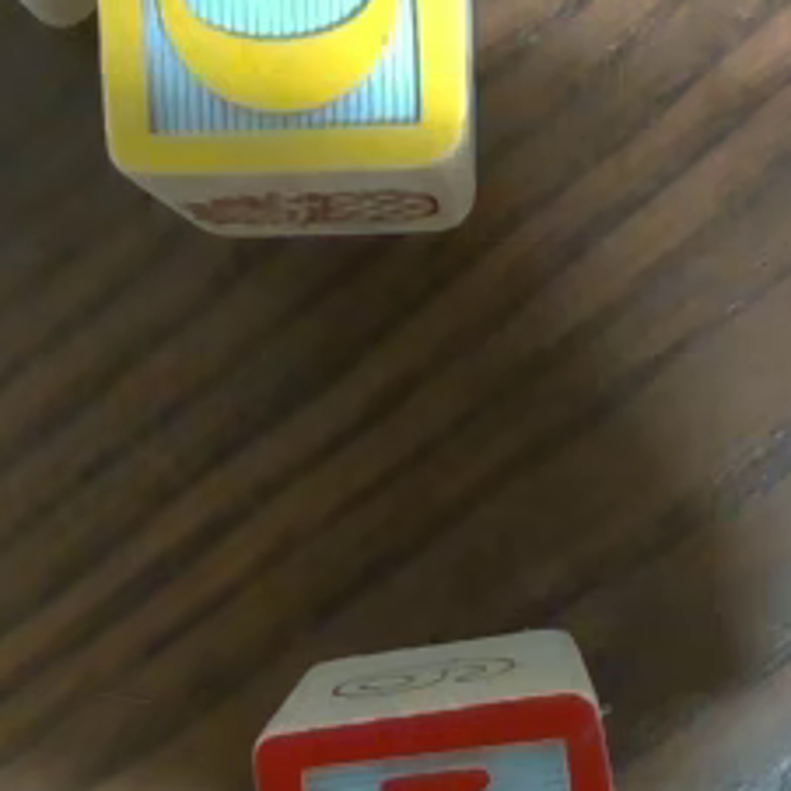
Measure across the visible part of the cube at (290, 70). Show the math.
Physical size ≈ 2.9 cm
Endpoints: (103, 70), (470, 70)
Size in the image = 470 - 103 = 367 px
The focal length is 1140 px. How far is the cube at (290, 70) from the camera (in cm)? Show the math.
Distance from the camera = focal length · physical size / size in the image = 1140 · 2.9 / 367 = 9.0 cm
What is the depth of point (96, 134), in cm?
12.1
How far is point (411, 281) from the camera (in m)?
0.12
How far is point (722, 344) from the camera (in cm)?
12.4
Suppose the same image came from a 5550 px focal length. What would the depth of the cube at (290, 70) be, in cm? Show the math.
Distance from the camera = focal length · physical size / size in the image = 5550 · 2.9 / 367 = 43.9 cm
